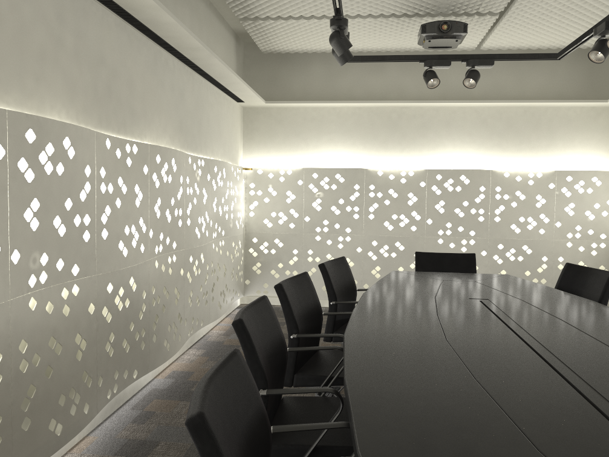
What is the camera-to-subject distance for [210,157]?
14.4ft

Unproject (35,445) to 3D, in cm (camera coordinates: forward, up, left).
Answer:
(200, -81, 100)

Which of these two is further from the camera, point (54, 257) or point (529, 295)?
point (529, 295)

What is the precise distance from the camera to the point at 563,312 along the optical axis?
228 cm

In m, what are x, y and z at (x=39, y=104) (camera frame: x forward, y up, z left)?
(2.10, 0.48, 1.03)

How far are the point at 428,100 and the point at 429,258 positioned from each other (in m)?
2.13

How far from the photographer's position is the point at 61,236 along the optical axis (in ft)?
7.15

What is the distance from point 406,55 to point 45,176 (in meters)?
2.53

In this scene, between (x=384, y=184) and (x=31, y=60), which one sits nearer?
(x=31, y=60)

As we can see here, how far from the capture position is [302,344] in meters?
2.42

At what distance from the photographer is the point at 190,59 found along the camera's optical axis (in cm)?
354

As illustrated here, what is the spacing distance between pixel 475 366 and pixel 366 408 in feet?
1.55

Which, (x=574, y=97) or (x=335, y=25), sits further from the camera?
(x=574, y=97)

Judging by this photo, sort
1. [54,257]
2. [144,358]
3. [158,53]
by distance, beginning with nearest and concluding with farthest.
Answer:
[54,257], [144,358], [158,53]

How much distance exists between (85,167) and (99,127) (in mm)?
330

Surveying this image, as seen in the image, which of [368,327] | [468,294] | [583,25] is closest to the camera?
[368,327]

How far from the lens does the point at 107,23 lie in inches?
103

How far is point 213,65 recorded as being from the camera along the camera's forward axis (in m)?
3.71

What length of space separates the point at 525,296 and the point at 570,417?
1.55 meters

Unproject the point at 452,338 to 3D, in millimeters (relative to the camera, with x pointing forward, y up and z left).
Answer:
(1831, -376, -506)

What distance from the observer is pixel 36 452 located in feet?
6.60

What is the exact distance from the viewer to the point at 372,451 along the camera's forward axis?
1.01m

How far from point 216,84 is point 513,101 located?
2711mm
